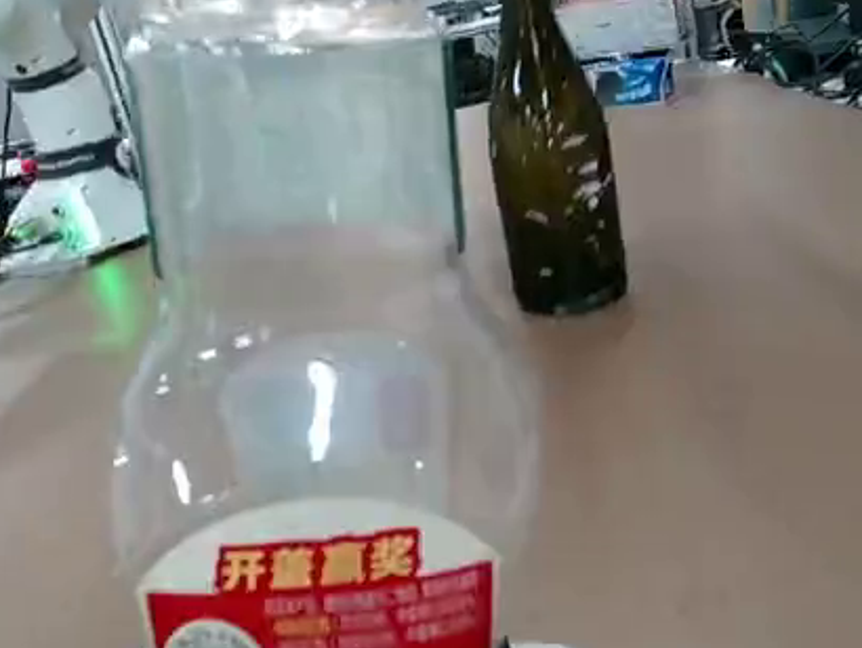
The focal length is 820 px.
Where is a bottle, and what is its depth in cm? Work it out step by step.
Position in the image: (545, 118)
Edges: (490, 103), (590, 87)
Size in pixels = sqrt((590 - 490)**2 + (103 - 87)**2) = 101 px
True size ~ 6.9 cm
Depth = focal length * true size / size in pixels = 820 * 6.9 / 101 = 56.0 cm
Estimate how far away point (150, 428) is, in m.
0.094
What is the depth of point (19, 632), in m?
0.381
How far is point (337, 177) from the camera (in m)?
0.093
